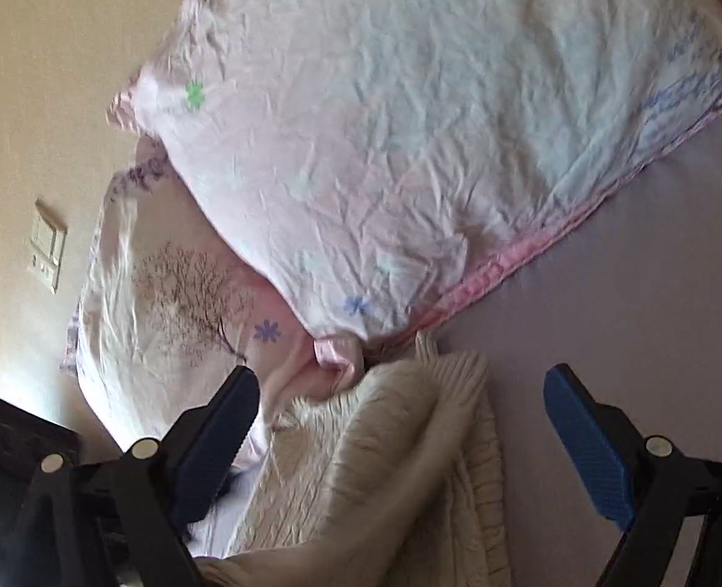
### Which one is farther, camera-wise: the point at (x=295, y=136) or the point at (x=244, y=320)?
point at (x=244, y=320)

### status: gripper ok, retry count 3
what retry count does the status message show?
the retry count is 3.

### Need depth of the lavender bed sheet at (x=711, y=268) from the camera. In cm, please. No need to be exact. Leave out the unit.
12

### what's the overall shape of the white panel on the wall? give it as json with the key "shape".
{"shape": "rectangle"}

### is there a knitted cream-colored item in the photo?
yes, there is

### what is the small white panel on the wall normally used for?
switching lights or power

### What's the z-distance of the point at (x=277, y=132) from the camera? In cm, please. No need to be exact. Leave out the unit.
21

